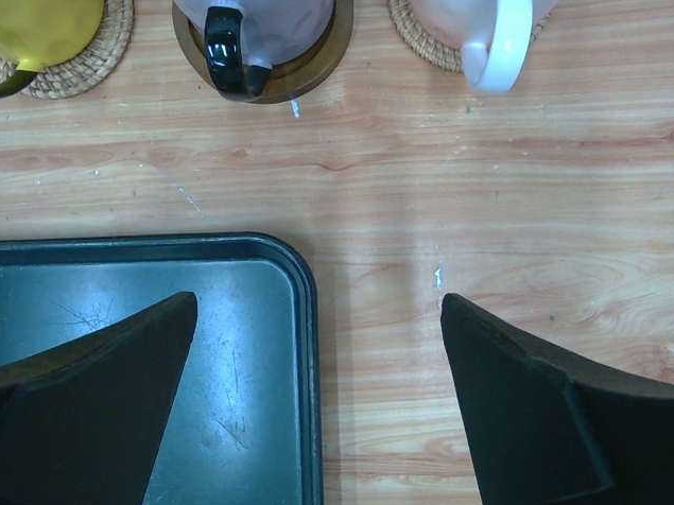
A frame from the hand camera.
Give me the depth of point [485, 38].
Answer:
214 millimeters
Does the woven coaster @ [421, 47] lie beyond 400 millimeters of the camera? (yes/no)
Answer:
No
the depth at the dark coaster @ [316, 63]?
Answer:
243 millimeters
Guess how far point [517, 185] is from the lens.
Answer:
248 millimeters
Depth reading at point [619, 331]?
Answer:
245 millimeters
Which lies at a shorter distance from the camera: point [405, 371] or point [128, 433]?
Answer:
Point [128, 433]
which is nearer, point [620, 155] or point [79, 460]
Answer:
Point [79, 460]
